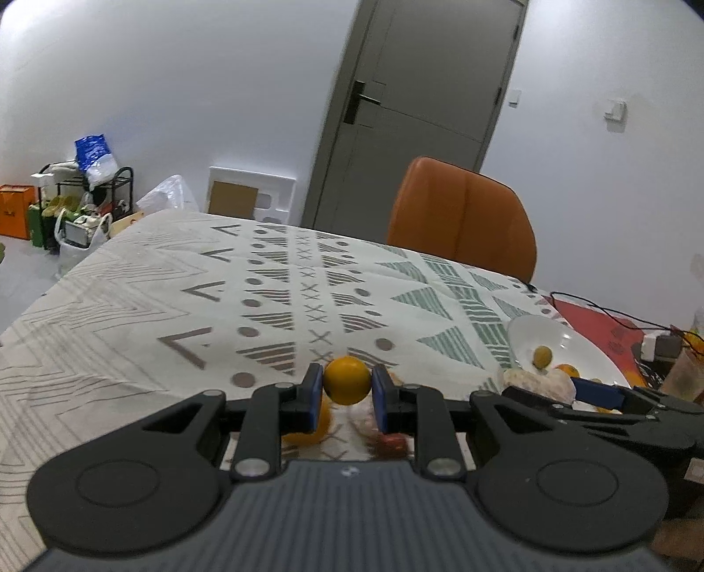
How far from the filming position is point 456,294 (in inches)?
17.45

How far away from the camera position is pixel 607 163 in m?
0.822

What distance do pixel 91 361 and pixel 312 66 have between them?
162.3cm

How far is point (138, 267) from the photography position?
0.312 m

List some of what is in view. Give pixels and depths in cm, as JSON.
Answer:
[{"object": "grey door", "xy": [418, 110], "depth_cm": 148.3}, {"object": "small dark red fruit", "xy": [391, 442], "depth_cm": 21.4}, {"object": "patterned tablecloth", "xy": [131, 317], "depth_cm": 24.3}, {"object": "small yellow-orange fruit", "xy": [347, 379], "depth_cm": 13.7}]

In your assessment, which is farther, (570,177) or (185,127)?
(185,127)

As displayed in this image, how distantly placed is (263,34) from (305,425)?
5.764 feet

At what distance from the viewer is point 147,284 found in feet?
0.959

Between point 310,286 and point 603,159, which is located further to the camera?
point 603,159

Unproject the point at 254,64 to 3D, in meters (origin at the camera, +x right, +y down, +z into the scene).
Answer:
(-0.465, -1.131, 1.270)

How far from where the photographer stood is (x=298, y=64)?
4.276ft

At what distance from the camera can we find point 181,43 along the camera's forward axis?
3.708 feet

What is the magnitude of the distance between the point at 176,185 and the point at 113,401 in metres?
1.507

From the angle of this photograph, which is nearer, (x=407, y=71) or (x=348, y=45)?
(x=348, y=45)

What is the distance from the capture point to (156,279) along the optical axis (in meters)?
0.304

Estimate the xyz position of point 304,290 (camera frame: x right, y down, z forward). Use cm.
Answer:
(-5.0, -0.4, 36.3)

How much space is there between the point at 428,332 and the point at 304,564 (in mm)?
327

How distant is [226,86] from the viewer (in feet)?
4.294
